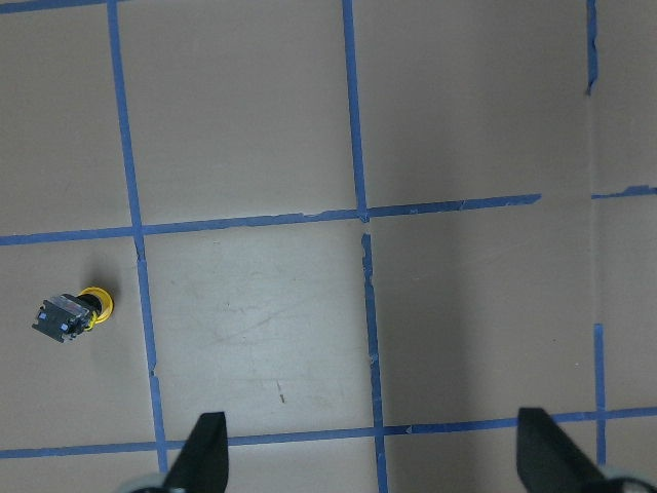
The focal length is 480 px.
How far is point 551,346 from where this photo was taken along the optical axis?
0.508 metres

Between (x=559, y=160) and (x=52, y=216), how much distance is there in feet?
1.758

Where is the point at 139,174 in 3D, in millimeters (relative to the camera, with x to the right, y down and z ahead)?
(-202, -78, 501)

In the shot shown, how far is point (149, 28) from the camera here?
487 millimetres

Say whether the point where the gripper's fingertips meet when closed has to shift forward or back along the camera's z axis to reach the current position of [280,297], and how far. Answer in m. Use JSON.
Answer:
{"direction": "forward", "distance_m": 0.349}

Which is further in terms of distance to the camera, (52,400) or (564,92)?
(52,400)

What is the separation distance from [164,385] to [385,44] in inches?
16.94

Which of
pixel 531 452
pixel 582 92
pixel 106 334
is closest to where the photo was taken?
pixel 531 452

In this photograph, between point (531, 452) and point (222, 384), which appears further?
point (222, 384)

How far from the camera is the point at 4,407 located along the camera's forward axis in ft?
1.727

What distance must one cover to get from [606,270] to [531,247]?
0.273 ft

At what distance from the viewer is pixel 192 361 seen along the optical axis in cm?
51.8

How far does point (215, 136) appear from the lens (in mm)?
495

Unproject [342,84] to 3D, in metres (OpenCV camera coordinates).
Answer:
(0.011, -0.168, 0.488)

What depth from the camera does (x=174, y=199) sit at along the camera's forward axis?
1.648 ft

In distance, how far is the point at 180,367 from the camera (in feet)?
1.701

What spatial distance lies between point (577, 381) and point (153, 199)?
492mm

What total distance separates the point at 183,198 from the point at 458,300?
1.018 ft

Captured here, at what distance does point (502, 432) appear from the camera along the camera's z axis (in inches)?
20.39

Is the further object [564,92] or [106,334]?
[106,334]

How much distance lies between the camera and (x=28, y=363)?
52.2cm

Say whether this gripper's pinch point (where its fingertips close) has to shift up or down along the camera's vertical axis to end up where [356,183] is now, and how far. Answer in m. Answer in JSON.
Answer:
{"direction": "up", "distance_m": 0.125}

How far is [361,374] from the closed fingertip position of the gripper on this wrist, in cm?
36.4

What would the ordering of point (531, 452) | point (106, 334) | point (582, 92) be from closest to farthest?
point (531, 452) < point (582, 92) < point (106, 334)

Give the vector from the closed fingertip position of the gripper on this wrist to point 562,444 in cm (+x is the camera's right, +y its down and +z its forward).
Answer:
(4.6, -0.8, -4.0)

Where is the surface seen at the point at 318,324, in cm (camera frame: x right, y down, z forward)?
(-1.4, 8.1, 51.1)

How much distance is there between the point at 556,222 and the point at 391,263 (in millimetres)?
177
